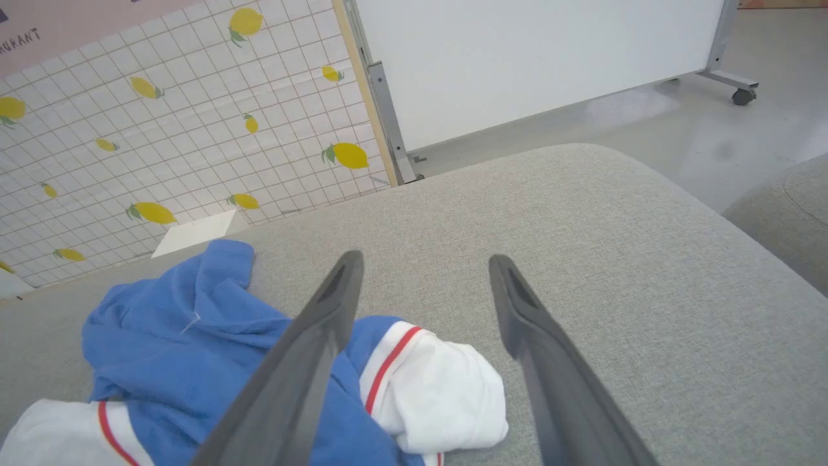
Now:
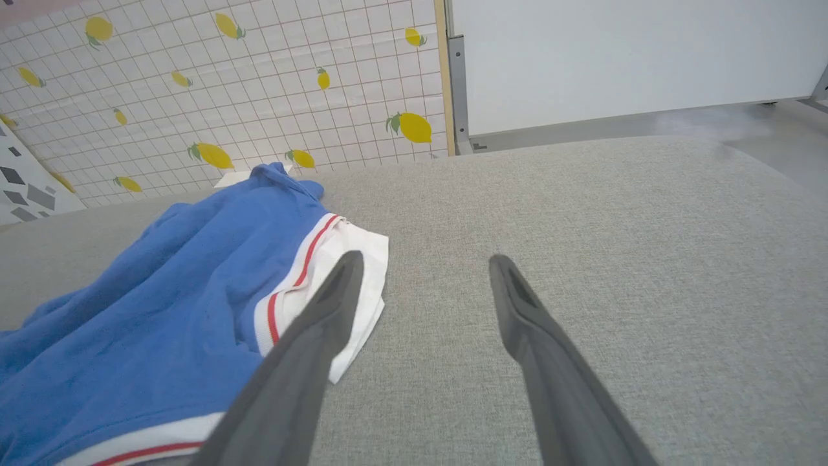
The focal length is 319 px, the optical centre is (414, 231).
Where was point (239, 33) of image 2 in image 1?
[158, 93]
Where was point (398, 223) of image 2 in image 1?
[318, 274]
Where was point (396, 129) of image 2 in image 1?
[332, 160]
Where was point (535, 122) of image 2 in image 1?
[465, 129]
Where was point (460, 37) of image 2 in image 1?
[379, 64]
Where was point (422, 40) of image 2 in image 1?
[339, 75]
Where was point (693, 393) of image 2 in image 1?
hidden
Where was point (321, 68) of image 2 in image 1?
[246, 114]
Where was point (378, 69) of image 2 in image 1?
[303, 107]
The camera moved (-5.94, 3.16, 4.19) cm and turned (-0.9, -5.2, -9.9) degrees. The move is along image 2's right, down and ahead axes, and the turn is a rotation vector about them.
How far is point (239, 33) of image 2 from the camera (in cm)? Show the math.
Match in image 1: (158, 93)
Lens distortion: too large to triangulate
Depth ≈ 71.8 cm
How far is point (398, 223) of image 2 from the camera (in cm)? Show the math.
Match in image 1: (318, 274)
Lens distortion: small
With the camera's turn undone = (318, 274) rotated by (0.9, 5.2, 9.9) degrees = (343, 254)
Disparity in x = 343 - 398 = -55 px
Pixels from centre = 343 - 414 = -71 px
Depth = (focal length · move right - pixels from centre · move ahead) / disparity = (319 · (-5.94) - (-71) · 4.19) / (-55) = (-1894.86 - (-297.49)) / (-55) = -1597.37 / (-55) = 29.0 cm
